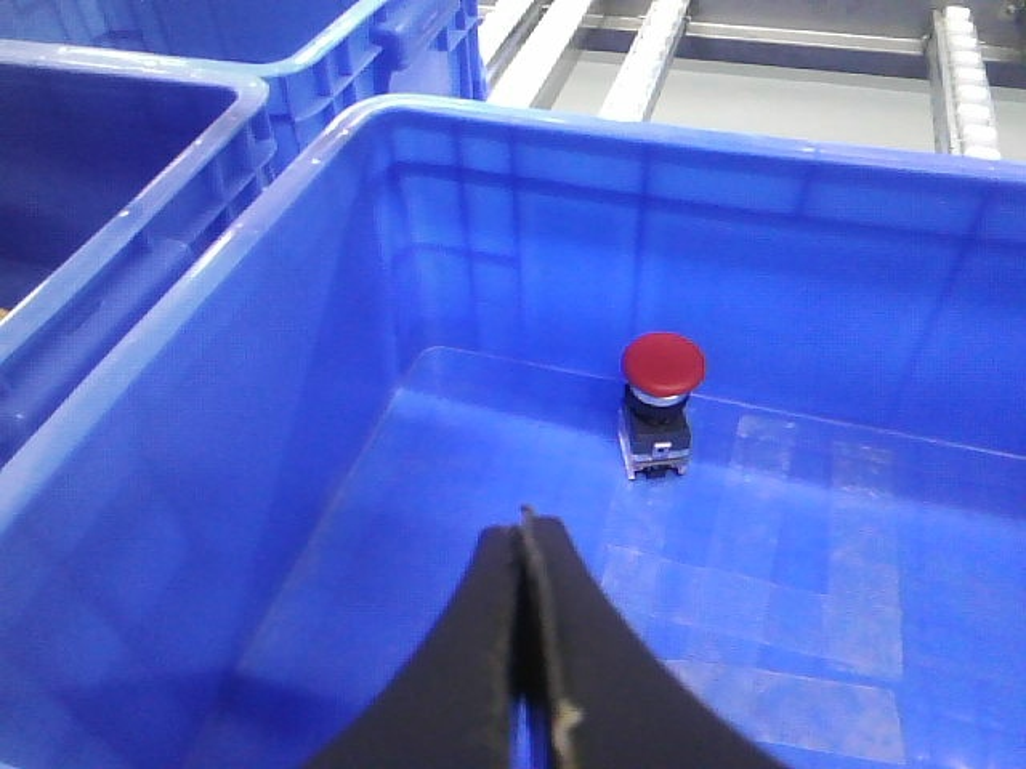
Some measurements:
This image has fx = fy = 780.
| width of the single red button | 0.04 m. |
